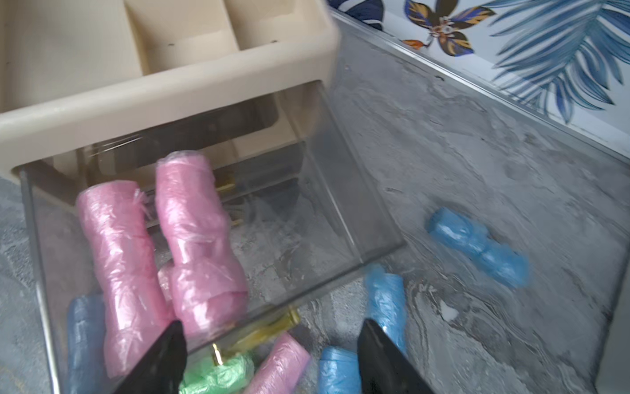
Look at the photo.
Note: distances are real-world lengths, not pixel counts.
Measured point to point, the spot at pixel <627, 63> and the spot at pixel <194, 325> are 59.2 centimeters apart.
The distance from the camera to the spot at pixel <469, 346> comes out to 37.8 centimeters.
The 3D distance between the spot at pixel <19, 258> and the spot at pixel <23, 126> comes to 30.4 centimeters.
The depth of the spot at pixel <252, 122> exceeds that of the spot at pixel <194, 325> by 8.2 centimeters.
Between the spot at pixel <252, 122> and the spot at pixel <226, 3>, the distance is 9.0 centimeters.
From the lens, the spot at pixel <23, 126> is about 12.2 centimeters away.
